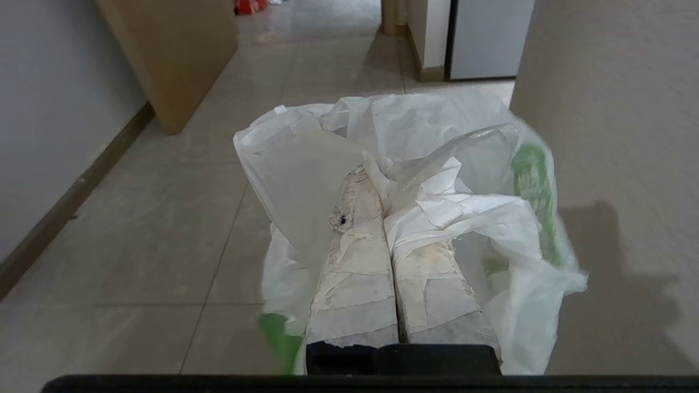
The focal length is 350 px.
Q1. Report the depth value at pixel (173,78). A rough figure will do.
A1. 1.5 m.

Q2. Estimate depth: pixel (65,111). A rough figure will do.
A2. 1.2 m.

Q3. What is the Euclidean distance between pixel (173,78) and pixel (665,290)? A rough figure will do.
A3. 1.7 m.

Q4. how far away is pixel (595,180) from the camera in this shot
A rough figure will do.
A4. 0.3 m.

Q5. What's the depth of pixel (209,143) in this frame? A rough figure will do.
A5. 1.5 m.

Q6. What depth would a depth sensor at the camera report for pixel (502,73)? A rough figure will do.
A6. 1.6 m.

